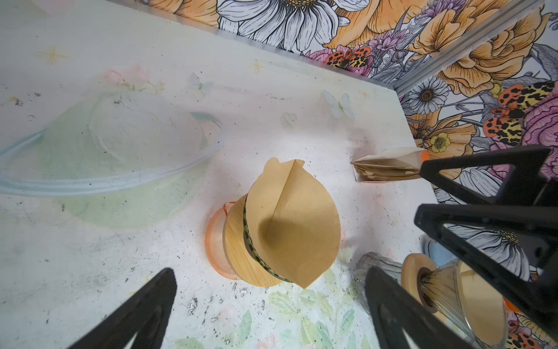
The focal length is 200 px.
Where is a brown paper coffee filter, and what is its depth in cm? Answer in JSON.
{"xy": [293, 224], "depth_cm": 20.7}
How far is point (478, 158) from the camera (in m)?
0.169
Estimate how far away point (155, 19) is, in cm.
36.6
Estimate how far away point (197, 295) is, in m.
0.263
